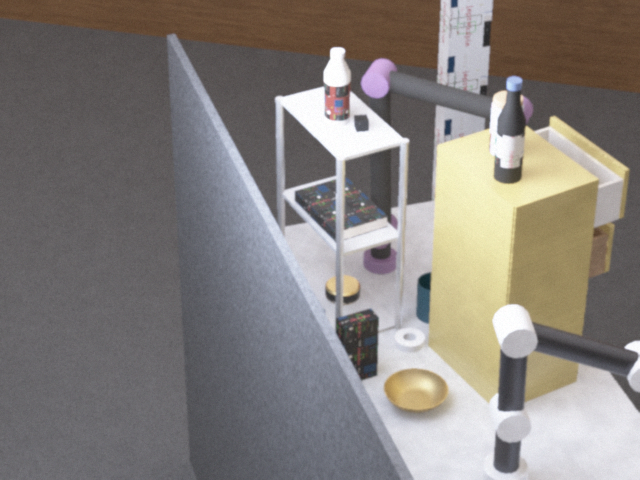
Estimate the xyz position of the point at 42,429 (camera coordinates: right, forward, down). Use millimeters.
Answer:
(-795, 4857, 543)

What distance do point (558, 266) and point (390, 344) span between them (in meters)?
0.526

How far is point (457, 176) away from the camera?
3.636 metres

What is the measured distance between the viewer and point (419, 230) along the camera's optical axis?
14.376ft

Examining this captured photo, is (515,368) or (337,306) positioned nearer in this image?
(515,368)

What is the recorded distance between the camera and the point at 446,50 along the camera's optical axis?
5.235 meters

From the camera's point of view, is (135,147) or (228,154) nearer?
(228,154)

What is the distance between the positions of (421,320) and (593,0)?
2.640 m

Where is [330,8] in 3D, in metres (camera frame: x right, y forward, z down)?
(0.041, 6.616, -0.904)

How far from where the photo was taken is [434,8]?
6508mm

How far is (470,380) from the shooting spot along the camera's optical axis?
12.621 ft

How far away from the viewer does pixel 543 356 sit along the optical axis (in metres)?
3.761

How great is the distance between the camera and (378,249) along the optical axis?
4.195 m

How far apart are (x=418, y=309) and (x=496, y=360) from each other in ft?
1.245

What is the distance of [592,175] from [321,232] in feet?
2.191

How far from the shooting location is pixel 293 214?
5.789 meters

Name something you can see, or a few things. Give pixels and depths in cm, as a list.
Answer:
- bottle [337,90]: 374.1 cm
- bowl [415,390]: 383.6 cm

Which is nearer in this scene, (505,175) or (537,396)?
(505,175)
